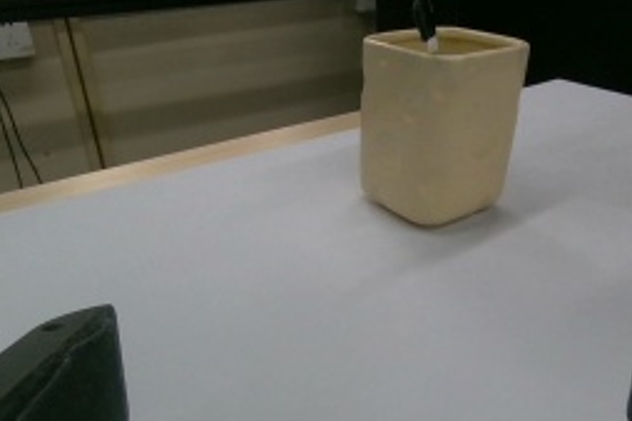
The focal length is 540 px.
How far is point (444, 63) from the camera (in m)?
0.294
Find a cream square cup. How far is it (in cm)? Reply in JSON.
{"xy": [441, 95], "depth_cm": 30.3}
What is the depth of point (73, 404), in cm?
7.3
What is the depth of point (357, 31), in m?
1.819
